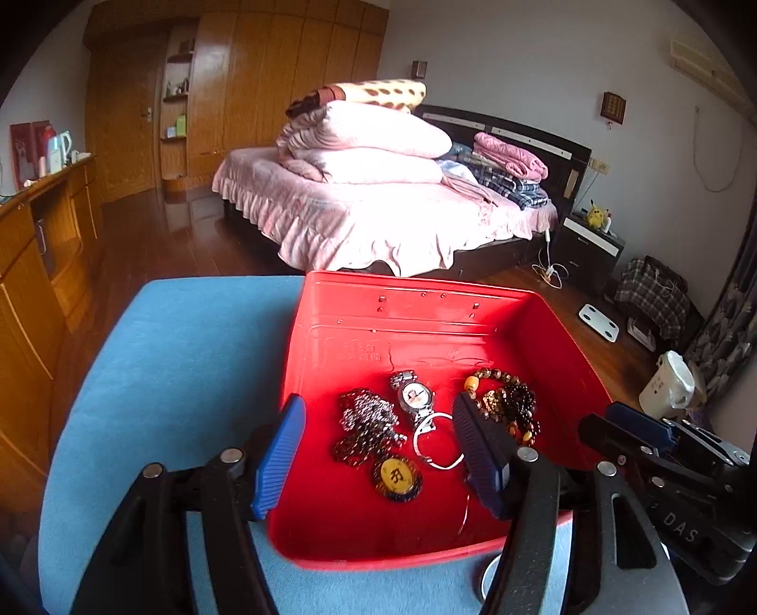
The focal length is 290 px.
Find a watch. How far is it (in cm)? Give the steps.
Location: (416, 398)
Edge pixels: (397, 372), (427, 416)
Size in the image = √((427 - 397)² + (416 - 372)²) = 53 px
Physical size ≈ 4.4 cm
Depth = focal length · physical size / size in the image = 290 · 4.4 / 53 = 24.1 cm
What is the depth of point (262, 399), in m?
0.221
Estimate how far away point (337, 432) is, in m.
0.209
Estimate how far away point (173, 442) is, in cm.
17.1
